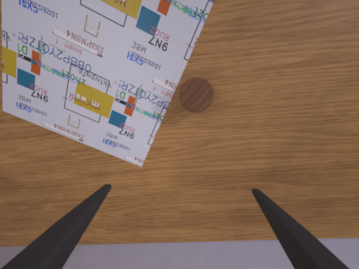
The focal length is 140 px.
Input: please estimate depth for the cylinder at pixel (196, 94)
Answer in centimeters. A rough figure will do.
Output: 16cm or so.
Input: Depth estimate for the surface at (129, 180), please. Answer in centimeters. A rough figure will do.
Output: It's 24cm away.
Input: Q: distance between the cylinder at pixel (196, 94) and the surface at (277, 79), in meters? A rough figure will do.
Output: Looks like 0.10m.
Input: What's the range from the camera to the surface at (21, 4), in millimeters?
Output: Approximately 154mm.
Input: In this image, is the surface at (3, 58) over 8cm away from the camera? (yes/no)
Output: yes
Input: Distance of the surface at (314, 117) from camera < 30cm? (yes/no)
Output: yes
